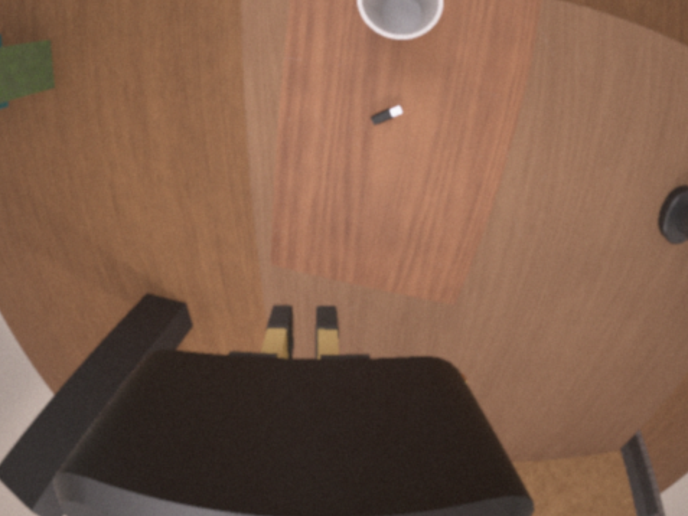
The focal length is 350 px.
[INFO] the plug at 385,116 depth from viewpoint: 36.6 cm
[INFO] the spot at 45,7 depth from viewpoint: 91.6 cm
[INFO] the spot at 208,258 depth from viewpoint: 149.9 cm
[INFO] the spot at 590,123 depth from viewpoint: 32.9 cm
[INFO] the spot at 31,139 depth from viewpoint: 133.9 cm
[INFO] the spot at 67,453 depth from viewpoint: 86.6 cm
